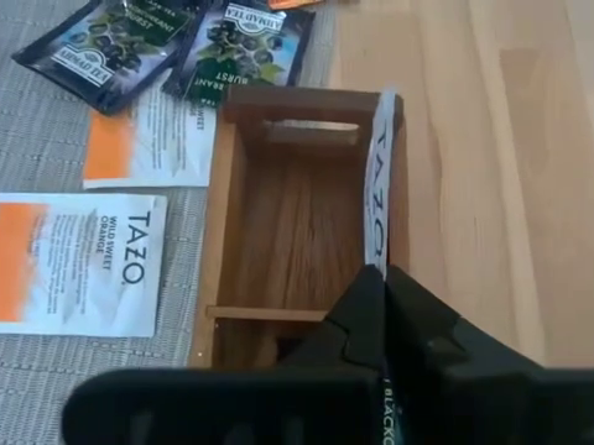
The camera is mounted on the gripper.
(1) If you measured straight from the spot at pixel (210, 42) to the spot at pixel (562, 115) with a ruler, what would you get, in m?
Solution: 0.198
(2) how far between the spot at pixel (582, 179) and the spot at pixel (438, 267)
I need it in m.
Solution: 0.094
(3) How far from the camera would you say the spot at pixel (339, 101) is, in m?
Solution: 0.162
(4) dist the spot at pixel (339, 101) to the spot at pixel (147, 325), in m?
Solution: 0.132
